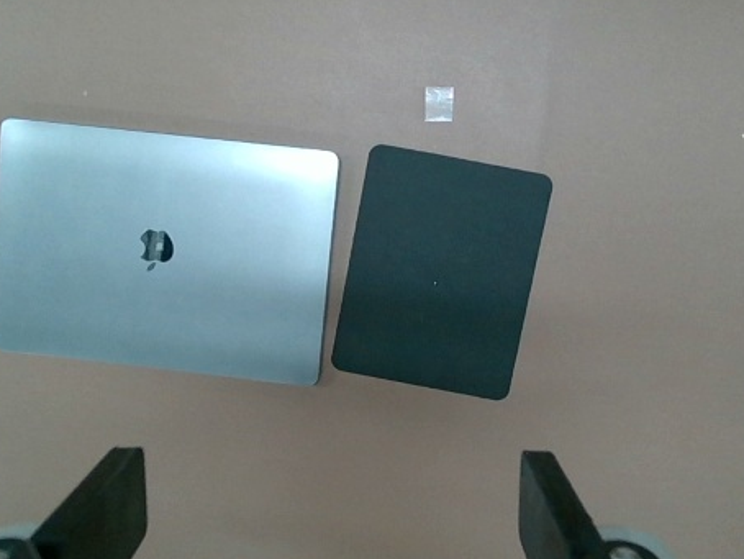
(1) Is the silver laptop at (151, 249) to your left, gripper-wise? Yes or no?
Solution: Yes
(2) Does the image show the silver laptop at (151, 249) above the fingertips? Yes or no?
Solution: Yes
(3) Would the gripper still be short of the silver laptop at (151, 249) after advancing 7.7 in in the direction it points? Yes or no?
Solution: Yes
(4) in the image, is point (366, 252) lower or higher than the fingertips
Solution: Higher
